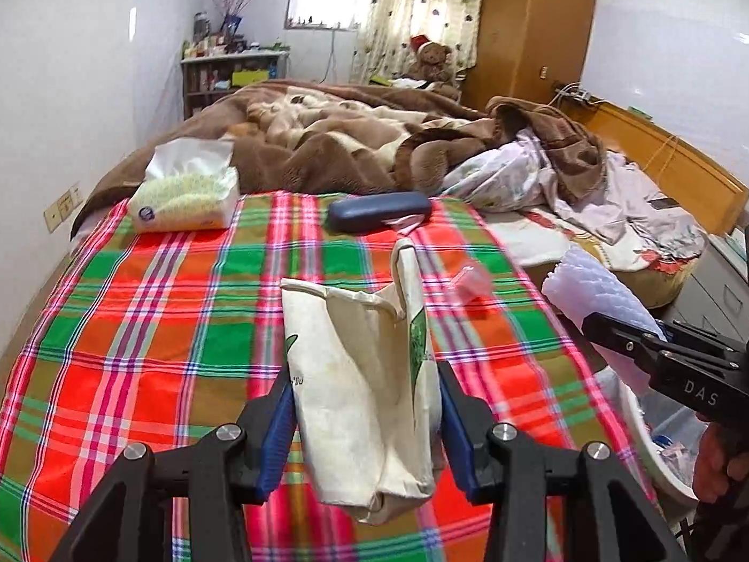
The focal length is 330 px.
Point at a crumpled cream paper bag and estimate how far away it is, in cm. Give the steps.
Location: (362, 380)
Edge pixels: (294, 398), (438, 373)
Span in pixels = sqrt((438 - 294)^2 + (398 - 373)^2) = 146 px
Physical span: about 4.6 cm
Distance = focal length * physical span / span in pixels = 330 * 4.6 / 146 = 10.4 cm
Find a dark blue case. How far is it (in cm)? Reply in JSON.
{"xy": [378, 212], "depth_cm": 40.2}
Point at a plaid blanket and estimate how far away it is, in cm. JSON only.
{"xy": [159, 337], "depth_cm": 24.2}
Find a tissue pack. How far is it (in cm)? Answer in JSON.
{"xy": [185, 198], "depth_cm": 34.3}
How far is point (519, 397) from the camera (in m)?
0.244
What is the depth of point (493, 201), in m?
0.710
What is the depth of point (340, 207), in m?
0.395
